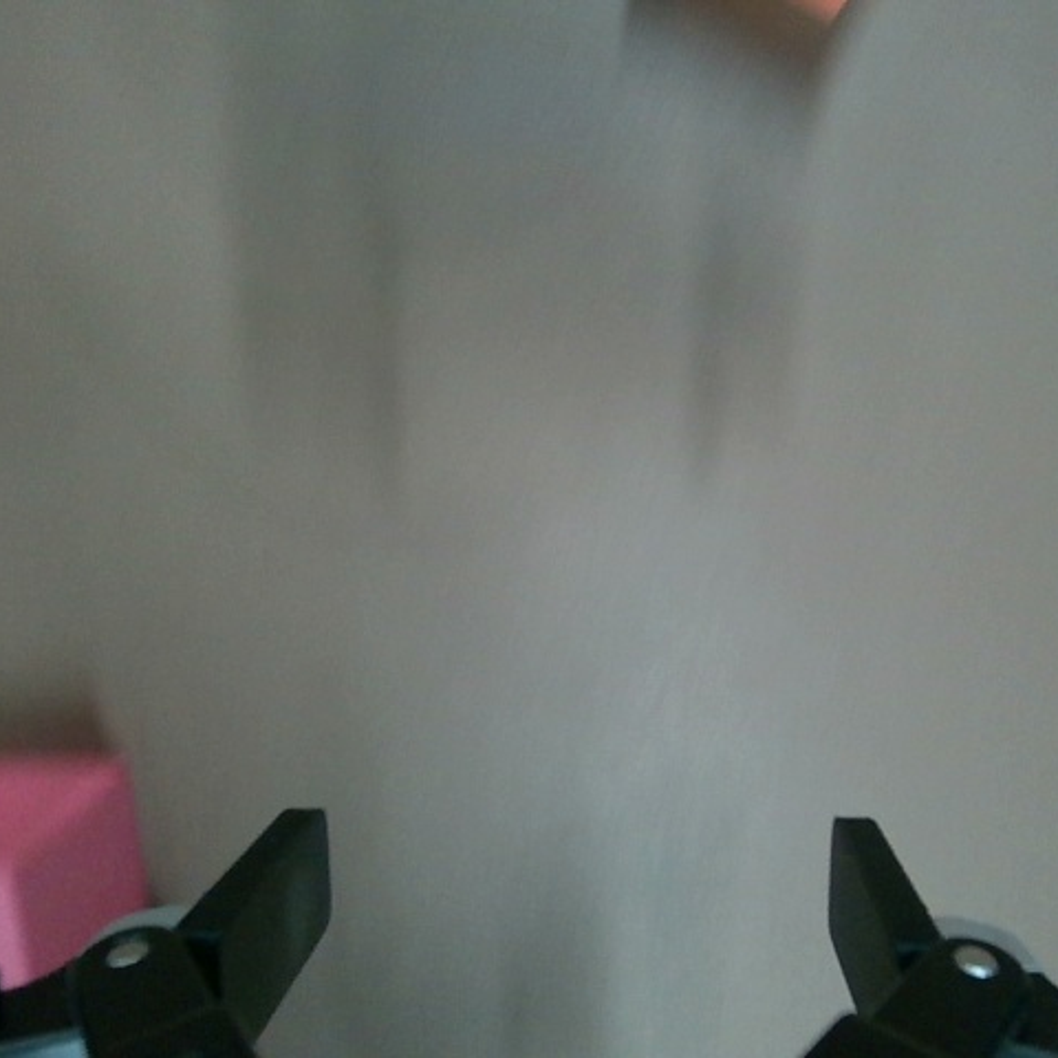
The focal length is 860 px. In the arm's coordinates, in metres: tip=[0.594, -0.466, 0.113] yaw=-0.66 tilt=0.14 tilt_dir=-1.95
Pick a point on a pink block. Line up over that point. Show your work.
Pink block: at (34, 858)
Going straight down, the gripper lands at: (589, 648)
Offset right in the picture ≈ -0.159 m
Offset up in the picture ≈ -0.042 m
Picture right, in the arm's axes = (cos(yaw), sin(yaw)) = (cos(-0.66), sin(-0.66)) = (0.790, -0.613)
Picture up, in the arm's axes = (-sin(yaw), cos(yaw)) = (0.613, 0.790)
Move = offset right · picture right + offset up · picture up = -0.159 · (0.790, -0.613) + (-0.042) · (0.613, 0.790) = (-0.151, 0.064) m
New position = tip + move = (0.594, -0.466) + (-0.151, 0.064) = (0.443, -0.402) m
Length of the move = √((-0.151)² + 0.064²) = 0.164 m
Lined up to begin with (within 0.02 m)? 0.164 ≥ 0.02, so no
